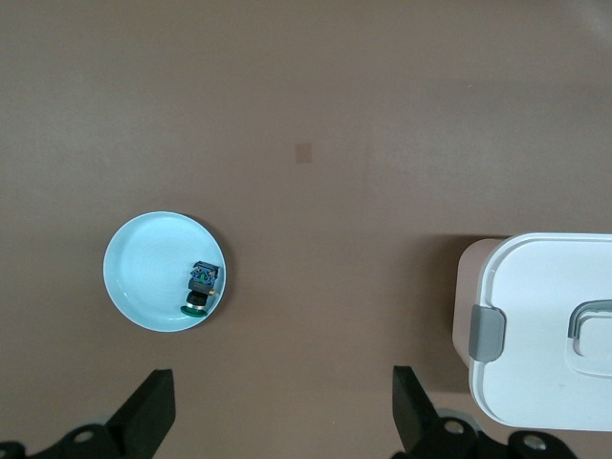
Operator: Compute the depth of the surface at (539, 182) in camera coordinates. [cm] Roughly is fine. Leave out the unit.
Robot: 56
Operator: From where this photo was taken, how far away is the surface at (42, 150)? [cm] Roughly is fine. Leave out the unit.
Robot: 56
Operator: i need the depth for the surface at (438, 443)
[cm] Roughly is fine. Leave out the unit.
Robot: 10
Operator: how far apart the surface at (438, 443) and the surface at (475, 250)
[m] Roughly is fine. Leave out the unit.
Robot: 0.46
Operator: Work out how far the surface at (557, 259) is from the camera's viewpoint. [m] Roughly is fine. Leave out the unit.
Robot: 0.42
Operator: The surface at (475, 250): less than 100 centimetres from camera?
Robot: Yes.
